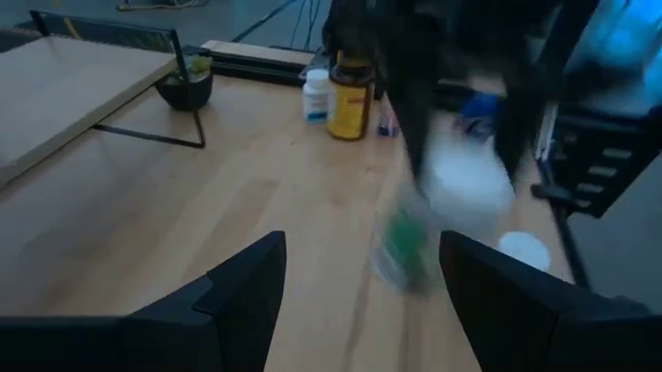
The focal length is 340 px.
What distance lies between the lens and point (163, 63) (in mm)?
407

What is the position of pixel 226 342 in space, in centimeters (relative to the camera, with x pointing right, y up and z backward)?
(-2.0, -2.9, -6.3)

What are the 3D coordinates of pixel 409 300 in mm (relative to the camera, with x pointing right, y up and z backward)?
(79, -117, -351)

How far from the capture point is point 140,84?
0.375 metres

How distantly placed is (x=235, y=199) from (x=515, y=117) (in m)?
0.345

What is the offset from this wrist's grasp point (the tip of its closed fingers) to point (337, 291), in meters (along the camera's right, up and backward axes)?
(-0.006, -0.090, -0.245)

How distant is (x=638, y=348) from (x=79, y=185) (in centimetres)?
56.4

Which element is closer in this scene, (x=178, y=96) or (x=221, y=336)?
(x=221, y=336)

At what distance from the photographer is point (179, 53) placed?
42.7 cm

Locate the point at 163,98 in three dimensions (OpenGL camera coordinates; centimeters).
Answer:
(-30.0, 16.0, -58.8)

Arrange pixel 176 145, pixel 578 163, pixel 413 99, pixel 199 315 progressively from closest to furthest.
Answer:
pixel 199 315, pixel 413 99, pixel 176 145, pixel 578 163

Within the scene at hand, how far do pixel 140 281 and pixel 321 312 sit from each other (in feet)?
0.639

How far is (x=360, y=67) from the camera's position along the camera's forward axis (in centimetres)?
49.7

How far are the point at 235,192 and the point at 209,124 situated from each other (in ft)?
0.610

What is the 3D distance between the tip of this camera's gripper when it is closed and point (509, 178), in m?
0.147

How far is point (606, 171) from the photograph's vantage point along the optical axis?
2.065ft

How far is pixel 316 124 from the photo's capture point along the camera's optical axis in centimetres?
59.2

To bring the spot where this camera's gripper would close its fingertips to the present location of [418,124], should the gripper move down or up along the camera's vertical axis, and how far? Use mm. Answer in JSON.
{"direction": "up", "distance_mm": 58}

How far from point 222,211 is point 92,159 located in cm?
23.8

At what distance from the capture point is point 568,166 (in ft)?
2.123

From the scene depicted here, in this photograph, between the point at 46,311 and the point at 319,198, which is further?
the point at 319,198

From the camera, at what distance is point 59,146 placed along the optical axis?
0.296 meters

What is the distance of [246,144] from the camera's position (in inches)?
21.27

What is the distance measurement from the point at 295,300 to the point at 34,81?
1.204ft

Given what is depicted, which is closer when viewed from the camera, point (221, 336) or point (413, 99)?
point (221, 336)

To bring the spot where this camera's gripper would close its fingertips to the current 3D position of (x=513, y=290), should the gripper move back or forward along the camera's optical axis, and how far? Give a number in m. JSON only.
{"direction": "back", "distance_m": 0.041}

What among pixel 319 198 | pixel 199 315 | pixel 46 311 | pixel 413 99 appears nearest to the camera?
pixel 199 315
